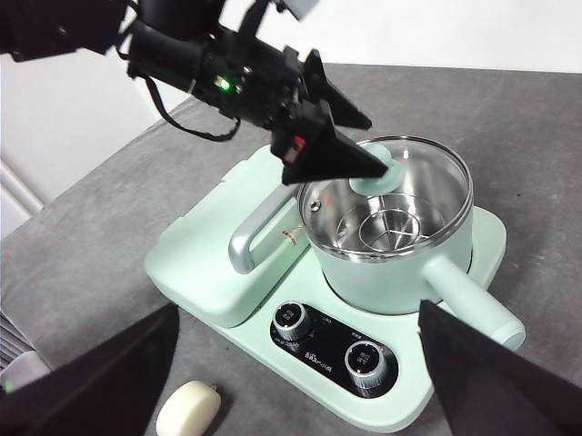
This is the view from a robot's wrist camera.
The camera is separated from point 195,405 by 399 millimeters.
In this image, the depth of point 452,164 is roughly 370 millimeters.
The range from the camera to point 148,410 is 103 millimeters.
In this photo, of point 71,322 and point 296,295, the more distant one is point 71,322.
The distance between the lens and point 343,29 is 859 millimeters.
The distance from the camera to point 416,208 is 385 millimeters.
